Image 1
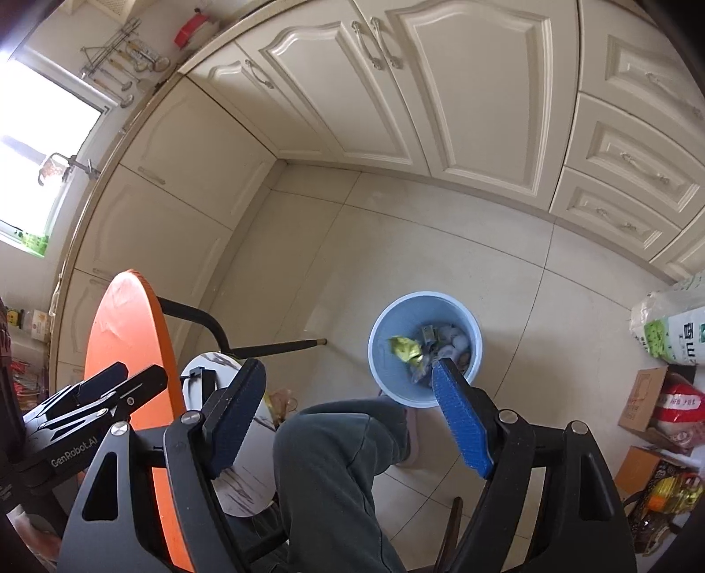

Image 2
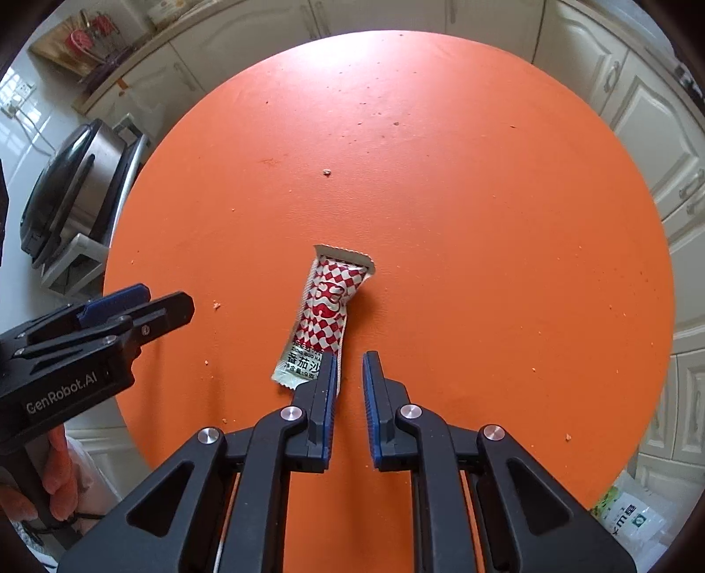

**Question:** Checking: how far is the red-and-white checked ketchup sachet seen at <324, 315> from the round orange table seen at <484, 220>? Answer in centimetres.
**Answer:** About 10.5 cm

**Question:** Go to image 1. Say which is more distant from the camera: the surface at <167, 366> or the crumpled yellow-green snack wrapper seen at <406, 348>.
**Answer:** The crumpled yellow-green snack wrapper seen at <406, 348>

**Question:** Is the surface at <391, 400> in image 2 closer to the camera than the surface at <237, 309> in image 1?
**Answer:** Yes

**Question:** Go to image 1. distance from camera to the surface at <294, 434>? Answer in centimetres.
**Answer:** About 35.2 cm

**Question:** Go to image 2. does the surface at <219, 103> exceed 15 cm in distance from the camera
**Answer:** Yes

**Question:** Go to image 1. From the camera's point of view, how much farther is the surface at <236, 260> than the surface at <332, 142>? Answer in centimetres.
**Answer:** About 35.3 cm

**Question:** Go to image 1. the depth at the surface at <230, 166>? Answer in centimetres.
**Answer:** About 103.6 cm

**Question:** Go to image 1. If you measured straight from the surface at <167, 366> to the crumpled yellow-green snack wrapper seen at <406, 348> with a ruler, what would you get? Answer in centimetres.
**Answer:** About 58.6 cm

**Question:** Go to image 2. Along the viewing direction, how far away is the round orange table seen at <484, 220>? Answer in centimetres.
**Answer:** About 13.9 cm

